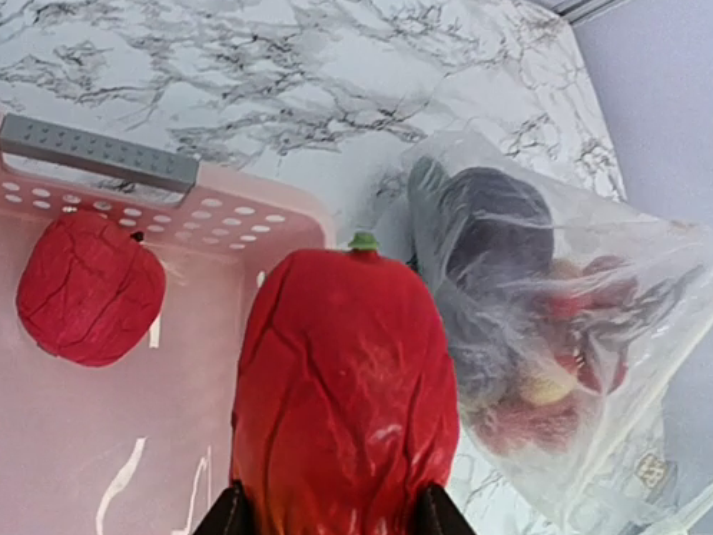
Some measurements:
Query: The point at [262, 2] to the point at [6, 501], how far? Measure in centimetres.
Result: 35.4 cm
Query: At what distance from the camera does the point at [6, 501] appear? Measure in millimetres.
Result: 174 mm
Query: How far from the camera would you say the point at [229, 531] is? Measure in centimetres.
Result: 6.8 cm
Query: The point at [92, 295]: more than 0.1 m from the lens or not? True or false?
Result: true
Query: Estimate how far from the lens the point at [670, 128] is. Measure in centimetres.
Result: 56.7 cm
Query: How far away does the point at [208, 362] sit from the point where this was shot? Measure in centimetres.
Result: 24.9 cm
